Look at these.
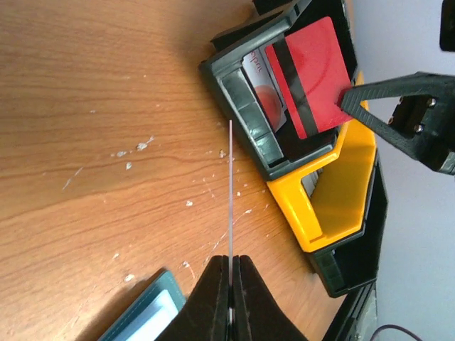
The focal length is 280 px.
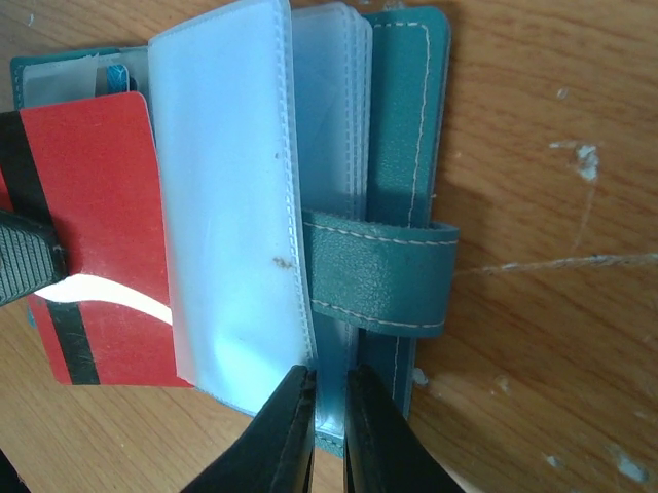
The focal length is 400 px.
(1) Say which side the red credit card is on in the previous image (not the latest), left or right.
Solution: Right.
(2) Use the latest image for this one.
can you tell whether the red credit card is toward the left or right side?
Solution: Left.
